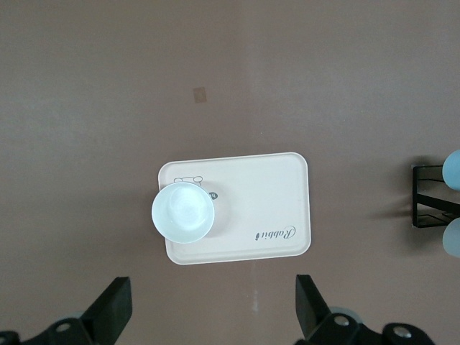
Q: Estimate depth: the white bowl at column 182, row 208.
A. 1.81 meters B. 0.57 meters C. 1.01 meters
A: B
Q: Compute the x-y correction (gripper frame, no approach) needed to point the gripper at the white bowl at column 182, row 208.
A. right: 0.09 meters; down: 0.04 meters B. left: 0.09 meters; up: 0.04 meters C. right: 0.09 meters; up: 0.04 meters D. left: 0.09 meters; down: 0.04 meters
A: D
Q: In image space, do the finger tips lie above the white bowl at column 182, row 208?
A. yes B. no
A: B
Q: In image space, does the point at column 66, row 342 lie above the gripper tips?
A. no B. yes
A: A
